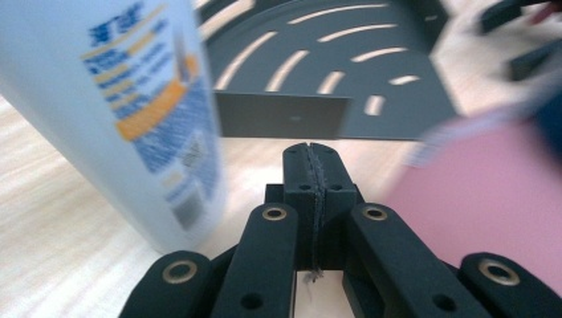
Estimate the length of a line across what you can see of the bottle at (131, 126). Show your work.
True span ≈ 6.1 cm
Edges: (35, 126), (216, 126)
Span in pixels = 216 − 35 = 181 px
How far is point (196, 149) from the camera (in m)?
0.110
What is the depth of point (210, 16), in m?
0.235
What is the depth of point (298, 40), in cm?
27.2
